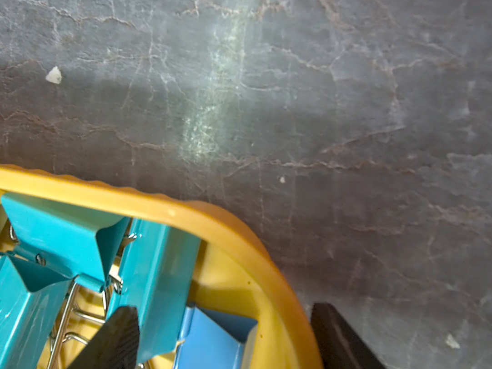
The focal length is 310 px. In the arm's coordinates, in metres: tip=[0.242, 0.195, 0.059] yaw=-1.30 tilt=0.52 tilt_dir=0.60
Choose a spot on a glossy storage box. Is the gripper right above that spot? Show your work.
Glossy storage box: pixel (239, 285)
Where the gripper would land: (239, 273)
Offset right in the picture ≈ 0.000 m
Offset up in the picture ≈ -0.005 m
Picture right, in the arm's axes = (cos(yaw), sin(yaw)) = (cos(-1.30), sin(-1.30)) = (0.267, -0.964)
Picture up, in the arm's axes = (-sin(yaw), cos(yaw)) = (0.964, 0.267)
Move = offset right · picture right + offset up · picture up = 0.000 · (0.267, -0.964) + (-0.005) · (0.964, 0.267) = (-0.005, -0.001) m
New position = tip + move = (0.242, 0.195) + (-0.005, -0.001) = (0.237, 0.194) m
Length of the move = √((-0.005)² + (-0.001)²) = 0.005 m
Lined up (within 0.02 m)? 0.005 < 0.02, so yes
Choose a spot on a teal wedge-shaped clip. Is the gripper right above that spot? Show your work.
Teal wedge-shaped clip: pixel (72, 237)
Where the gripper would land: (239, 273)
Offset right in the picture ≈ -0.067 m
Offset up in the picture ≈ 0.017 m
Picture right, in the arm's axes = (cos(yaw), sin(yaw)) = (cos(-1.30), sin(-1.30)) = (0.267, -0.964)
Picture up, in the arm's axes = (-sin(yaw), cos(yaw)) = (0.964, 0.267)
Move = offset right · picture right + offset up · picture up = -0.067 · (0.267, -0.964) + 0.017 · (0.964, 0.267) = (-0.002, 0.069) m
New position = tip + move = (0.242, 0.195) + (-0.002, 0.069) = (0.240, 0.264) m
Length of the move = √((-0.002)² + 0.069²) = 0.069 m
Lined up (within 0.02 m)? 0.069 ≥ 0.02, so no
